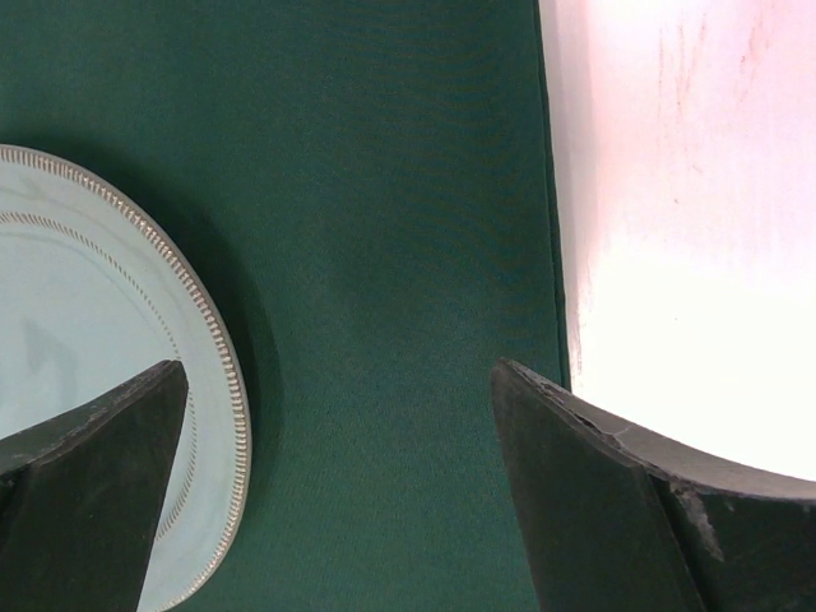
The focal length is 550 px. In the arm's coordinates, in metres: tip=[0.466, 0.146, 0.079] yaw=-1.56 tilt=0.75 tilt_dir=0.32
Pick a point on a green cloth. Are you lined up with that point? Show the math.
Green cloth: at (318, 130)
Going straight down, the gripper lands at: (380, 325)
Error right in the picture ~ -0.023 m
Error up in the picture ~ 0.070 m
Picture right, in the arm's axes = (cos(yaw), sin(yaw)) = (cos(-1.56), sin(-1.56)) = (0.011, -1.000)
Picture up, in the arm's axes = (-sin(yaw), cos(yaw)) = (1.000, 0.011)
Move = error right * picture right + error up * picture up = -0.023 * (0.011, -1.000) + 0.070 * (1.000, 0.011) = (0.070, 0.024) m
New position = tip + move = (0.466, 0.146) + (0.070, 0.024) = (0.536, 0.170) m
Length of the move = sqrt(0.070**2 + 0.024**2) = 0.074 m
Lined up (within 0.02 m)? 0.074 >= 0.02, so no
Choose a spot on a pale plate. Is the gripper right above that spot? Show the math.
Pale plate: at (22, 292)
Going straight down, the gripper lands at: (380, 325)
Error right in the picture ~ -0.162 m
Error up in the picture ~ 0.007 m
Picture right, in the arm's axes = (cos(yaw), sin(yaw)) = (cos(-1.56), sin(-1.56)) = (0.011, -1.000)
Picture up, in the arm's axes = (-sin(yaw), cos(yaw)) = (1.000, 0.011)
Move = error right * picture right + error up * picture up = -0.162 * (0.011, -1.000) + 0.007 * (1.000, 0.011) = (0.005, 0.162) m
New position = tip + move = (0.466, 0.146) + (0.005, 0.162) = (0.471, 0.308) m
Length of the move = sqrt(0.005**2 + 0.162**2) = 0.162 m
Lined up (within 0.02 m)? 0.162 >= 0.02, so no
